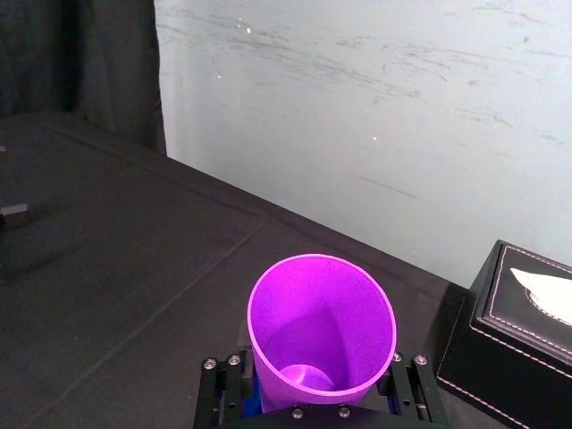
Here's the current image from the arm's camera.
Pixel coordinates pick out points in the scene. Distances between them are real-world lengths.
The Euclidean distance from the point at (166, 311) to the point at (466, 157) measures 21.0 inches.
The Euclidean distance from the point at (19, 364) to the point at (197, 374) measures 6.0 inches.
The Euclidean distance from the point at (475, 171) to the point at (305, 73) measures 14.6 inches.
Comparing how far the point at (166, 311) and the point at (475, 171) are from the camera, the farther is the point at (475, 171).
Between the point at (197, 374) and the point at (466, 157), the more distant from the lens is the point at (466, 157).
From where the picture was taken, the point at (305, 73) is about 27.6 inches away.
The image puts the point at (19, 364) at a depth of 11.8 inches.
In this image, the depth of the point at (439, 253) is roughly 28.1 inches.
